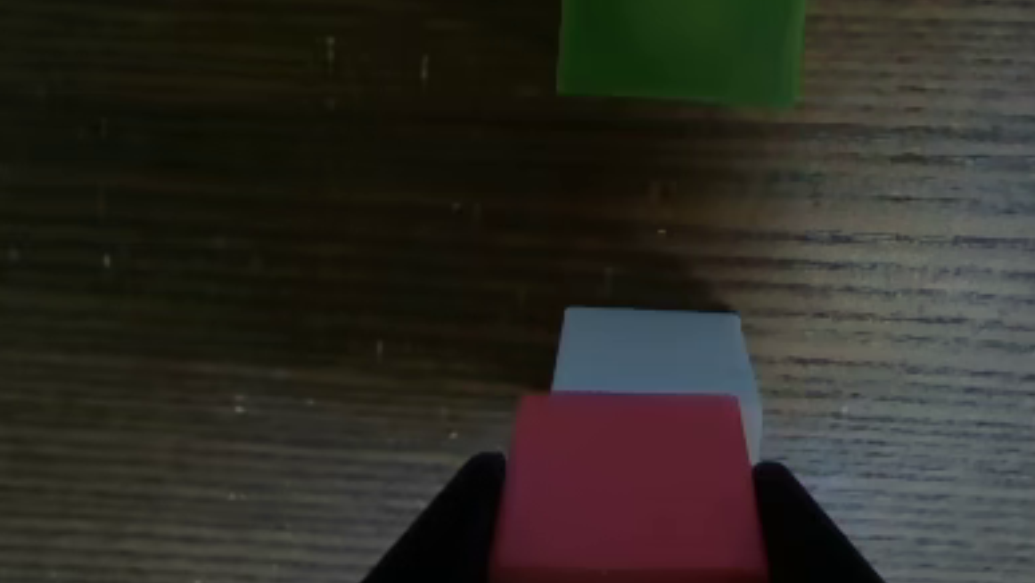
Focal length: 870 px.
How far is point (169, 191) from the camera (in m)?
0.125
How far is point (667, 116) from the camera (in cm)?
12.1
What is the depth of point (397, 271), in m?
0.128
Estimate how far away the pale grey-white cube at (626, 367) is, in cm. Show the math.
Actual span: about 2.7 cm
Edge pixels: (556, 356), (757, 389)
Span in the image = sqrt((757 - 556)^2 + (389 - 356)^2) = 204 px
Distance from the camera = focal length * actual span / span in the image = 870 * 2.7 / 204 = 11.5 cm
